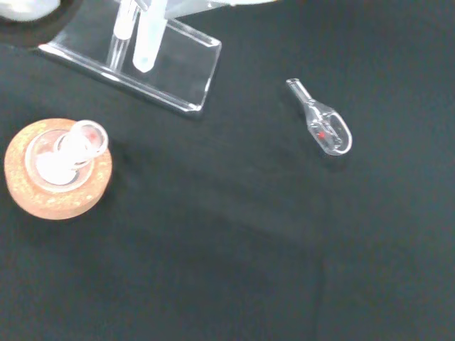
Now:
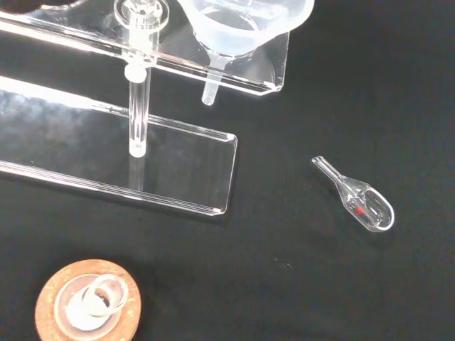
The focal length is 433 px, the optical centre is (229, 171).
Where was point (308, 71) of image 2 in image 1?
[296, 0]
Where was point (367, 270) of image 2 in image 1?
[319, 187]
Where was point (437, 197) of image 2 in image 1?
[390, 138]
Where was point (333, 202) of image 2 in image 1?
[299, 123]
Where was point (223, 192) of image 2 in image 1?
[201, 91]
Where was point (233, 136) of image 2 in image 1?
[218, 43]
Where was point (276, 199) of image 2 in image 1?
[249, 110]
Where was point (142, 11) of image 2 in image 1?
out of view
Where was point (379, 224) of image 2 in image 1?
[336, 148]
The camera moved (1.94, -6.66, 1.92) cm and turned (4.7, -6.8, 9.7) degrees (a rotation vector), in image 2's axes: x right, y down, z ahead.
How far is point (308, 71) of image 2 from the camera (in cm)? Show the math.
In image 1: (296, 0)
Lens distortion: small
With the camera's turn undone = (296, 0) rotated by (-4.7, 6.8, -9.7) degrees = (320, 24)
Parallax in y = 24 - 71 = -47 px
Pixels from centre = 24 - 171 = -147 px
Depth = (focal length * move down - pixels from centre * move ahead) / parallax = (433 * (-6.66) - (-147) * 1.92) / (-47) = (-2883.78 - (-282.24)) / (-47) = -2601.54 / (-47) = 55.4 cm
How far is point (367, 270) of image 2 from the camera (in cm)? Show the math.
In image 1: (319, 187)
Lens distortion: small
With the camera's turn undone = (319, 187) rotated by (-4.7, 6.8, -9.7) degrees = (379, 203)
Parallax in y = 203 - 270 = -67 px
Pixels from centre = 203 - 171 = 32 px
Depth = (focal length * move down - pixels from centre * move ahead) / parallax = (433 * (-6.66) - 32 * 1.92) / (-67) = (-2883.78 - 61.44) / (-67) = -2945.22 / (-67) = 44.0 cm
